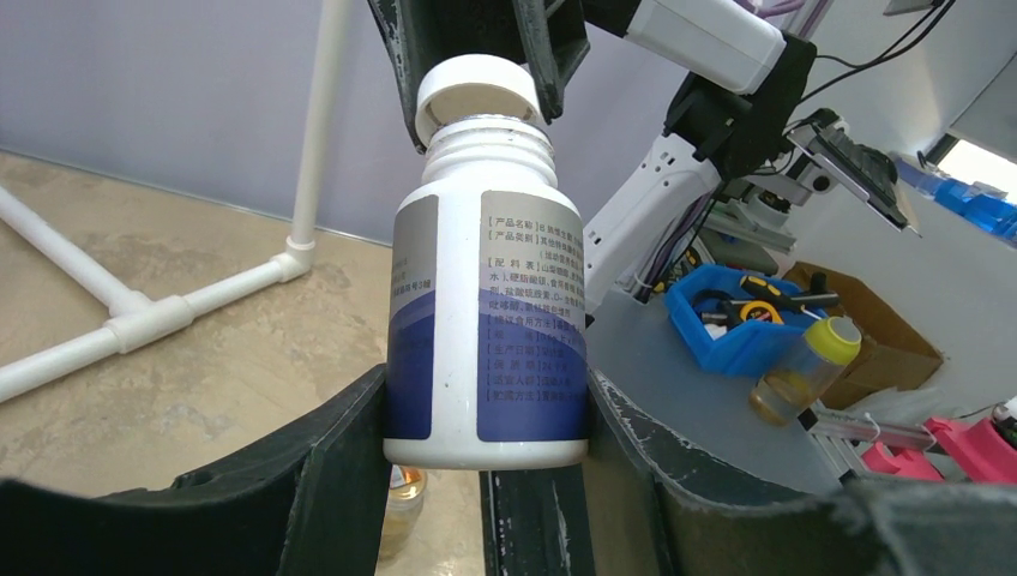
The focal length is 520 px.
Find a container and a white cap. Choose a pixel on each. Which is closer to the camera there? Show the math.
Container: at (820, 354), depth ≈ 68.2 cm
White cap: at (477, 83), depth ≈ 14.2 cm
Comparison: 14.2 < 68.2
Closer: white cap
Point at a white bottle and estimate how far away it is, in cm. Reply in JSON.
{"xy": [485, 387], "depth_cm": 10.8}
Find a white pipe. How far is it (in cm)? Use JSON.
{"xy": [68, 257], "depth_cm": 51.3}
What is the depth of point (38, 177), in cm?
62.4
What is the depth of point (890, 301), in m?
2.36
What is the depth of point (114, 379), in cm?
45.9
